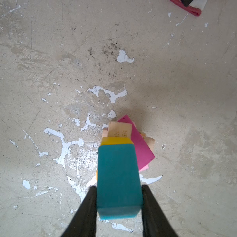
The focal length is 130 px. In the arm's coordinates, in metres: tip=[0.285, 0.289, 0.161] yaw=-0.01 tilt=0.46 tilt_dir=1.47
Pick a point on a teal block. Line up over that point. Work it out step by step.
Teal block: pixel (118, 168)
Spot straight below the gripper: (116, 194)
Error right in the image ≈ 0.002 m
Error up in the image ≈ 0.017 m
Image right, in the arm's axes = (cos(yaw), sin(yaw)) = (cos(-0.01), sin(-0.01)) = (1.000, -0.010)
Image up, in the arm's axes = (-sin(yaw), cos(yaw)) = (0.010, 1.000)
Move = error right × image right + error up × image up = 0.002 × (1.000, -0.010) + 0.017 × (0.010, 1.000) = (0.002, 0.017) m
New position = tip + move = (0.285, 0.289) + (0.002, 0.017) = (0.287, 0.306) m
Length of the move = √(0.002² + 0.017²) = 0.017 m
Lined up to begin with (within 0.02 m)? 0.017 < 0.02, so yes
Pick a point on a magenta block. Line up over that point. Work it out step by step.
Magenta block: pixel (142, 143)
Spot straight below the gripper: (116, 194)
Error right in the image ≈ 0.033 m
Error up in the image ≈ 0.022 m
Image right, in the arm's axes = (cos(yaw), sin(yaw)) = (cos(-0.01), sin(-0.01)) = (1.000, -0.010)
Image up, in the arm's axes = (-sin(yaw), cos(yaw)) = (0.010, 1.000)
Move = error right × image right + error up × image up = 0.033 × (1.000, -0.010) + 0.022 × (0.010, 1.000) = (0.033, 0.022) m
New position = tip + move = (0.285, 0.289) + (0.033, 0.022) = (0.318, 0.311) m
Length of the move = √(0.033² + 0.022²) = 0.040 m
Lined up to begin with (within 0.02 m)? 0.040 ≥ 0.02, so no
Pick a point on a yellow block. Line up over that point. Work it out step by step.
Yellow block: pixel (114, 141)
Spot straight below the gripper: (116, 194)
Error right in the image ≈ 0.000 m
Error up in the image ≈ 0.032 m
Image right, in the arm's axes = (cos(yaw), sin(yaw)) = (cos(-0.01), sin(-0.01)) = (1.000, -0.010)
Image up, in the arm's axes = (-sin(yaw), cos(yaw)) = (0.010, 1.000)
Move = error right × image right + error up × image up = 0.000 × (1.000, -0.010) + 0.032 × (0.010, 1.000) = (0.000, 0.032) m
New position = tip + move = (0.285, 0.289) + (0.000, 0.032) = (0.285, 0.321) m
Length of the move = √(0.000² + 0.032²) = 0.032 m
Lined up to begin with (within 0.02 m)? 0.032 ≥ 0.02, so no
